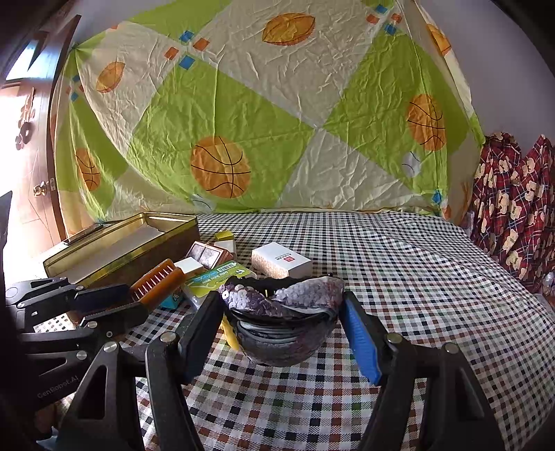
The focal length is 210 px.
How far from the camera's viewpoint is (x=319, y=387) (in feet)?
0.413

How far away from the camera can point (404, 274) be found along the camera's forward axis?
257 mm

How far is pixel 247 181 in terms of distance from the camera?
49.2 centimetres

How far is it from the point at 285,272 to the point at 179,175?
0.419 meters

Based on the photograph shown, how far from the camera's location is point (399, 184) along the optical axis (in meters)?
0.469

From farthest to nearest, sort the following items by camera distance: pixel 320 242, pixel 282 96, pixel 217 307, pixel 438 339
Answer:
pixel 282 96, pixel 320 242, pixel 438 339, pixel 217 307

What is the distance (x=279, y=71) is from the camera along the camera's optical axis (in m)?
0.388

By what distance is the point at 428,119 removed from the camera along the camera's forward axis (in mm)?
388

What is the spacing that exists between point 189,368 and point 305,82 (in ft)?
1.764

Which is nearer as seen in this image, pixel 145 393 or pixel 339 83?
pixel 145 393

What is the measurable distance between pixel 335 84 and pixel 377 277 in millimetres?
434

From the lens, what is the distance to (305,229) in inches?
16.76

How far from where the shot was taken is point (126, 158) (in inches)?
19.05

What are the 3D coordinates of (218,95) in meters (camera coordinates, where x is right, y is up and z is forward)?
(-0.148, 0.344, 0.412)

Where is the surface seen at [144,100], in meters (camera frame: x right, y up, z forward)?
(-0.371, 0.378, 0.404)

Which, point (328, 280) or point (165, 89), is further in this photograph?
point (165, 89)

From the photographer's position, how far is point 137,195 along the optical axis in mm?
535

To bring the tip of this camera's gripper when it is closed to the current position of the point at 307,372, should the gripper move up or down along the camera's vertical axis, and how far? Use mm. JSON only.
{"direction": "down", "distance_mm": 66}

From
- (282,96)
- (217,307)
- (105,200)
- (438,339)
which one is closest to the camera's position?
(217,307)

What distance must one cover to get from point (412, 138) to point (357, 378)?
0.541 metres

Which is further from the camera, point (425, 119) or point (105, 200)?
point (105, 200)

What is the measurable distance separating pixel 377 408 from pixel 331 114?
516 mm

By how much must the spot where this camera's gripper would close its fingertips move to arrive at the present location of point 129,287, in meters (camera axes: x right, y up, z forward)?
(-0.126, -0.004, 0.013)

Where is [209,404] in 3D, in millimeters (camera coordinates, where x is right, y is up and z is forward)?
(-51, -119, 113)

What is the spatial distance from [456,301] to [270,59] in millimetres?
590

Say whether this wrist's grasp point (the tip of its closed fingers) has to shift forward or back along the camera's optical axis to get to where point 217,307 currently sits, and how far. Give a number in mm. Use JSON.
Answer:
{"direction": "back", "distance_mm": 26}

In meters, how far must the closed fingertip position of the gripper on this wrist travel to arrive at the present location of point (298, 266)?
0.123
